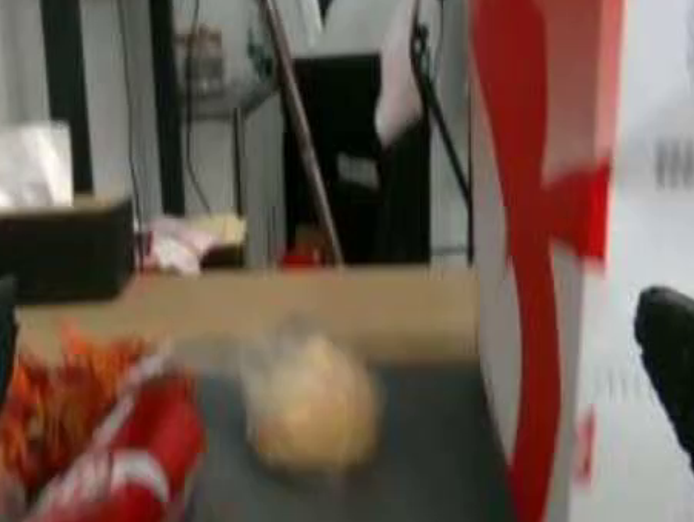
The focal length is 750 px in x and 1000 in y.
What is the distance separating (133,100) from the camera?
1.388m

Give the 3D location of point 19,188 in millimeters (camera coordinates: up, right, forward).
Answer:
(59, -359, 784)

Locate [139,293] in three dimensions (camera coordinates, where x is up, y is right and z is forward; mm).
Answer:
(-26, -226, 792)

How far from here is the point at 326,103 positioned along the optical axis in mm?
2958

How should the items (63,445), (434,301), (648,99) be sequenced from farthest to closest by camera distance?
(434,301)
(63,445)
(648,99)

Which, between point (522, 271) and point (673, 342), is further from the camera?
point (522, 271)

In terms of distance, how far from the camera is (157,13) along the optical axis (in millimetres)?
1459

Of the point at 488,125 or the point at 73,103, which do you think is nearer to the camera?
the point at 488,125

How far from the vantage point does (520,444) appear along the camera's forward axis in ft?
1.171

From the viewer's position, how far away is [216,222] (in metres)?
1.463

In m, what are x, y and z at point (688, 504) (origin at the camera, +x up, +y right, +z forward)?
(-0.067, 0.125, 0.291)

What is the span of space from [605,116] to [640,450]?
0.093 metres

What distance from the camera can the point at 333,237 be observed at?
2.906 m

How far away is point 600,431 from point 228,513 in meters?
0.219

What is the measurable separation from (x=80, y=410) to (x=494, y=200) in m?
0.283

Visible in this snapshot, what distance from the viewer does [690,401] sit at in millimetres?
115

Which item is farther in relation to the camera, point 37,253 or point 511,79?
point 37,253

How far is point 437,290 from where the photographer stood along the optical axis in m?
0.767

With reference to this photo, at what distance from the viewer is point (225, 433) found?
19.82 inches

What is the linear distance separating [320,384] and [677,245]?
0.752 ft

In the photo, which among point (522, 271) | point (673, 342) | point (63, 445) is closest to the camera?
point (673, 342)

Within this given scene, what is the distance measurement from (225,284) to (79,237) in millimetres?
162

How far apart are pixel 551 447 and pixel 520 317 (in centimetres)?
5.2
